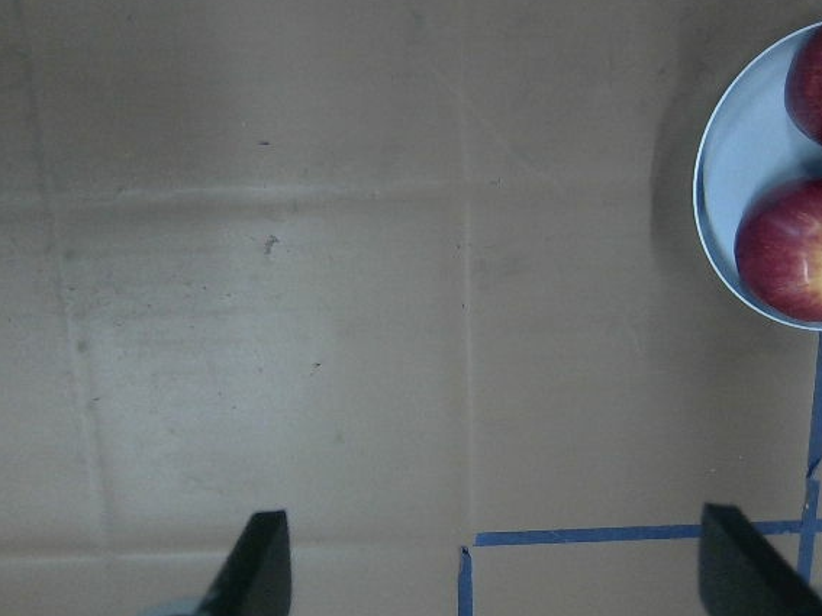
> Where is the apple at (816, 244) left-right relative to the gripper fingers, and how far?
18 cm right to line up with the apple at (816, 244).
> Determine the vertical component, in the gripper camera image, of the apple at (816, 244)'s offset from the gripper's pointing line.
Jog 6 cm up.
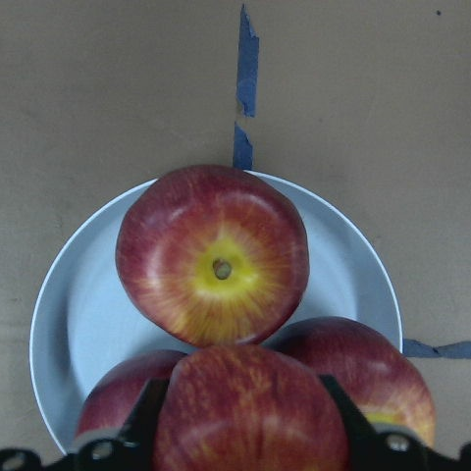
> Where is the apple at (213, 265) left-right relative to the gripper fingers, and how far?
1 cm left to line up with the apple at (213, 265).
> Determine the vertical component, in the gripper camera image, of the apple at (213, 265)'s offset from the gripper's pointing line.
Jog 5 cm up.
